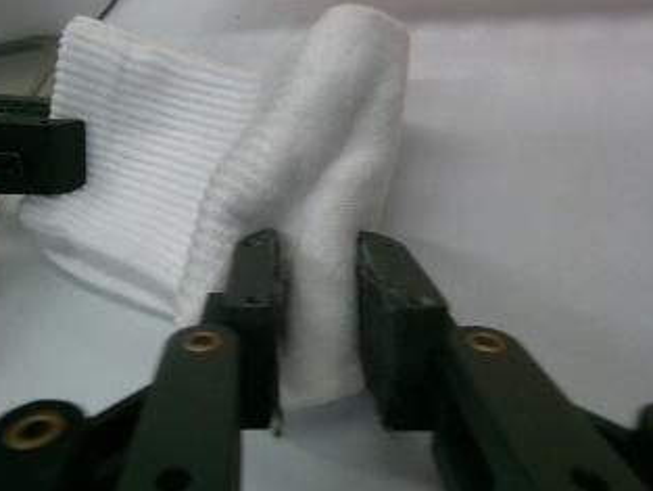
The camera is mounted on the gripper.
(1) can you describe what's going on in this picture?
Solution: a black gripper has its two jaws on either side of a piece of white ribbed fabric that looks like a sock. it's on a plain white surface, and another black piece of hardware is touching the fabric at the left edge.
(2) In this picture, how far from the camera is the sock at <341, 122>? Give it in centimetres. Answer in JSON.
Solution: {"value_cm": 9.8}
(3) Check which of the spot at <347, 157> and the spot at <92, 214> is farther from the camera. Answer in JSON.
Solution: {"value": "spot at <92, 214>"}
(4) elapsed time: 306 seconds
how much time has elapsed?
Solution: 306 seconds have elapsed.
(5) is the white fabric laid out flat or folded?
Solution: folded over
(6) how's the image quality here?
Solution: a bit soft and blurry
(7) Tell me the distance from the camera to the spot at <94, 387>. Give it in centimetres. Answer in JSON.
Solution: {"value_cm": 12.4}
